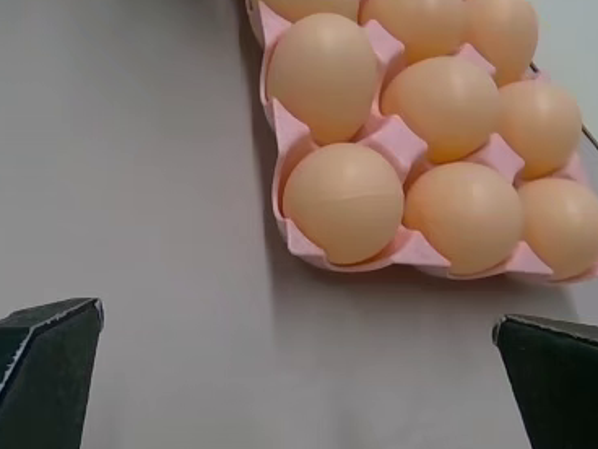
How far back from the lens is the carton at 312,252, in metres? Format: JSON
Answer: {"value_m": 0.197}
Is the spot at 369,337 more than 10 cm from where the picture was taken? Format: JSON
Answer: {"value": true}
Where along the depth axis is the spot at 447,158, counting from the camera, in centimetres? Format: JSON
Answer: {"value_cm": 24.3}
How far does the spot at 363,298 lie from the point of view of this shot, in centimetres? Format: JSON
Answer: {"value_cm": 22.8}
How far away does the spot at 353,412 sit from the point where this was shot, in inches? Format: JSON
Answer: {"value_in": 7.8}
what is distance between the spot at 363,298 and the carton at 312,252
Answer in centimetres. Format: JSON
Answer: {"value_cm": 4.0}
